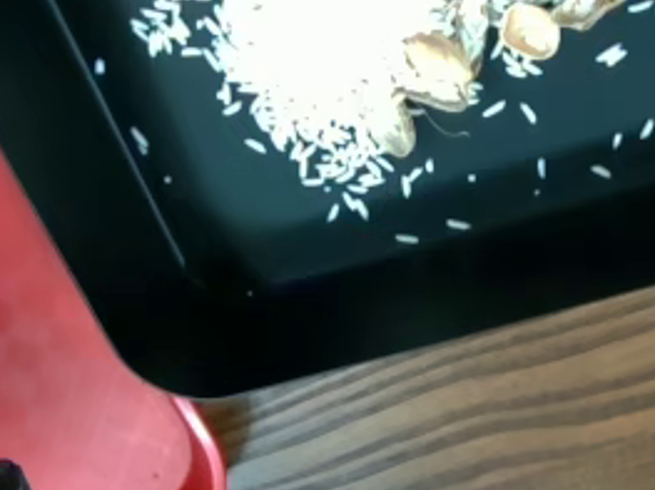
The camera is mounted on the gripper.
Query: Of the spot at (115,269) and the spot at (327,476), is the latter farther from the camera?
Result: Yes.
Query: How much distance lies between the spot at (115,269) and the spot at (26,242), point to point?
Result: 0.04 m.
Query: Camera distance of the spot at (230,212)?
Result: 0.25 m.
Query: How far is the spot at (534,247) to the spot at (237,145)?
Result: 0.09 m.
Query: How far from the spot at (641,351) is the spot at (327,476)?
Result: 0.12 m.
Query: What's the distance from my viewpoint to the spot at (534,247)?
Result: 0.24 m.
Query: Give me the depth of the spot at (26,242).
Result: 0.26 m.
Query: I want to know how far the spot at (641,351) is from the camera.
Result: 0.26 m.
